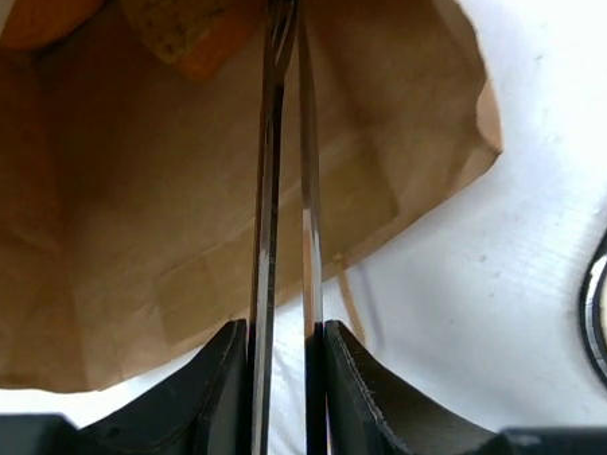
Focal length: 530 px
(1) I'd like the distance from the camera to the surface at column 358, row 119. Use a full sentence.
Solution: The depth of the surface at column 358, row 119 is 264 mm.
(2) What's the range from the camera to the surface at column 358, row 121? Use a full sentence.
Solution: Seen from the camera, the surface at column 358, row 121 lies at a depth of 264 mm.
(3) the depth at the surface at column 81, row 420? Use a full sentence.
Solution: The distance from the camera to the surface at column 81, row 420 is 330 mm.
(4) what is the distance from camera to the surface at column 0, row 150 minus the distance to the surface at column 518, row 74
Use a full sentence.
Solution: Relative to the camera, the surface at column 0, row 150 is deeper than the surface at column 518, row 74 by 90 mm.
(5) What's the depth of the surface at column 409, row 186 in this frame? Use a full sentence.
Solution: The distance from the camera to the surface at column 409, row 186 is 242 mm.
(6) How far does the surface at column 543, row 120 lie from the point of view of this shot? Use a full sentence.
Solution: The surface at column 543, row 120 lies at roughly 232 mm from the camera.
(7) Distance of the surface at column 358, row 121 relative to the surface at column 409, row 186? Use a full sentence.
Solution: The estimated distance from the surface at column 358, row 121 to the surface at column 409, row 186 is 45 mm.
